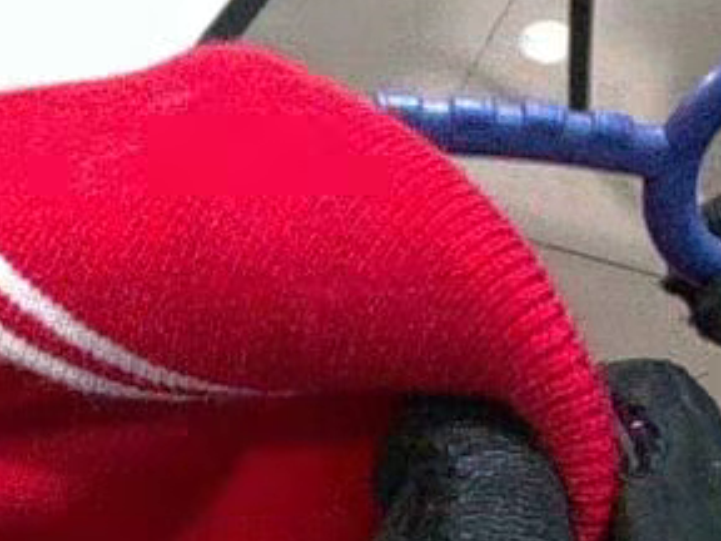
Estimate the distance from the camera to pixel (677, 477). Roughly is fine.
The camera is 0.07 metres from pixel (677, 477).
How far away from the viewer does pixel (226, 269) sit? Roughly is fine.
Somewhere near 0.08 metres.
Please tell me the depth of pixel (271, 249) as seen from the camera. Roughly is fine.
Its depth is about 0.08 metres.
What's the depth to pixel (281, 88)? Roughly is fine.
0.08 metres.
I'd like the distance from the camera to pixel (316, 239). Roughly is fine.
Looks like 0.07 metres.
Given 0.06 metres, is pixel (266, 281) nearer the camera than that? True or false?
false
Next, the distance between pixel (271, 249) and pixel (677, 477). Roughly is fine.
Roughly 0.03 metres in a straight line.
